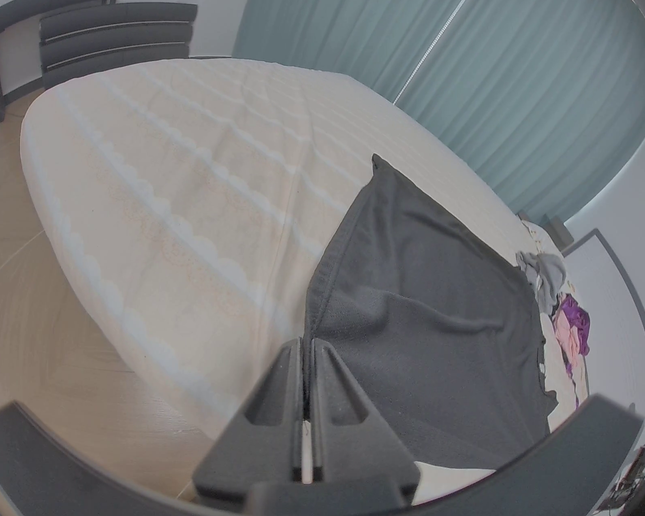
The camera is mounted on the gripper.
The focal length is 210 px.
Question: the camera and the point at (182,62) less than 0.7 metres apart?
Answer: yes

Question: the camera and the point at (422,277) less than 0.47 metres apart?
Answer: yes

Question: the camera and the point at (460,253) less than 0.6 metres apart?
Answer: yes

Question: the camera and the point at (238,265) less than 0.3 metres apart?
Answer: yes

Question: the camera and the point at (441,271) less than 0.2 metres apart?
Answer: no

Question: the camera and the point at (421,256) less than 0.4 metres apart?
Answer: yes

